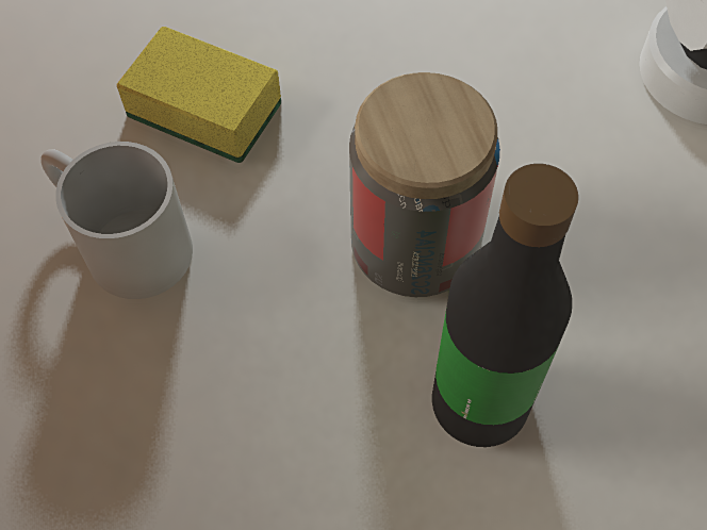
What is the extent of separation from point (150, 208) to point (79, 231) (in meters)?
0.095

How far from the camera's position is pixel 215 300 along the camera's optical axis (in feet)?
2.056

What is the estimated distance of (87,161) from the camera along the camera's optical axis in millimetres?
593

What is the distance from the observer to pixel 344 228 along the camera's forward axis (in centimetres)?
65.2

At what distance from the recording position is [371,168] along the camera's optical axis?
0.525 m

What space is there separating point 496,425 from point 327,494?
0.107 metres

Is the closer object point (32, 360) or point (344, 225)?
point (32, 360)

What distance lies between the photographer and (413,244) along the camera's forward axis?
56.1 centimetres

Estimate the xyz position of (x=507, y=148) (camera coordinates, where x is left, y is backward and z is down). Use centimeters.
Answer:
(-10.9, -68.2, -8.2)

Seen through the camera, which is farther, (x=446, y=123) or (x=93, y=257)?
(x=93, y=257)

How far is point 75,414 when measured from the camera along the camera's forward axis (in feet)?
1.937

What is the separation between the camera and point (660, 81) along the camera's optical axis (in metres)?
0.682

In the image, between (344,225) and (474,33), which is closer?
(344,225)

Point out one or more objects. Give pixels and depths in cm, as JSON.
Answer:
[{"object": "mug", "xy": [120, 204], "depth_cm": 64.5}, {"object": "bottle", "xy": [507, 312], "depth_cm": 44.0}, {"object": "jar", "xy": [421, 181], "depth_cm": 51.4}, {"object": "sponge", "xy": [200, 94], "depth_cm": 66.2}]

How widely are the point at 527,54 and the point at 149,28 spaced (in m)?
0.286

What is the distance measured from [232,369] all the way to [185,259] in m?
0.081

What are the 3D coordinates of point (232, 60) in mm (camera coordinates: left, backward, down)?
(84, -676, -142)

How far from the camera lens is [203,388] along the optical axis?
1.961ft
